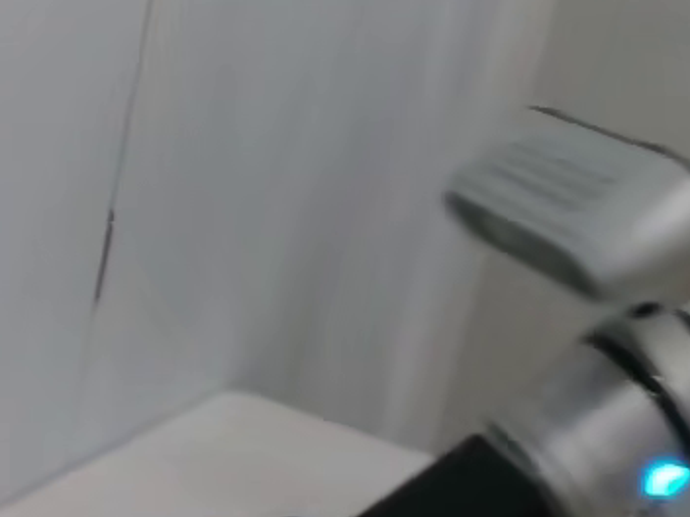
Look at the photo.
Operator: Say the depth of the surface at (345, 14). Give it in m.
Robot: 0.816 m
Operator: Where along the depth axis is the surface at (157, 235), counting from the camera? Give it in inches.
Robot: 25.6 in
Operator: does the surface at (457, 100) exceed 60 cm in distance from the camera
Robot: Yes
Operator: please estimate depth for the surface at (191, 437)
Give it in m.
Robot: 0.745 m
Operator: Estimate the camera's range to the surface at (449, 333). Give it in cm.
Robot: 151.4 cm
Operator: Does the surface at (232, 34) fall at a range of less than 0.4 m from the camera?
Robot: No
